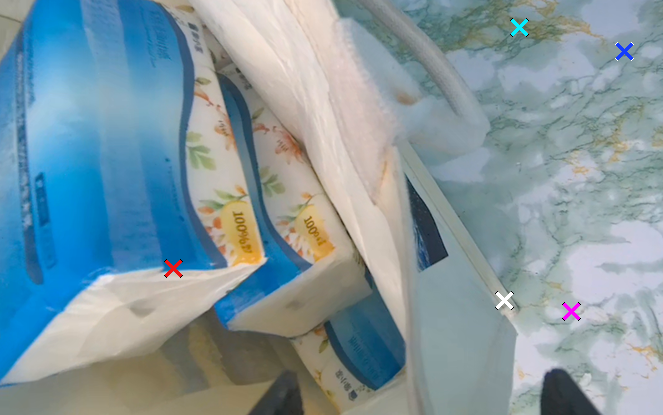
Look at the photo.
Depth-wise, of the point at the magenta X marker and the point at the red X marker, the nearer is the point at the red X marker.
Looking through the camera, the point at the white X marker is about 337mm away.
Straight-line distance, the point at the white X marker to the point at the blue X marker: 234mm.
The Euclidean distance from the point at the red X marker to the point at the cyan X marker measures 349mm.
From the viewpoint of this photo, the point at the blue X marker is 322mm away.
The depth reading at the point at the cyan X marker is 353mm.
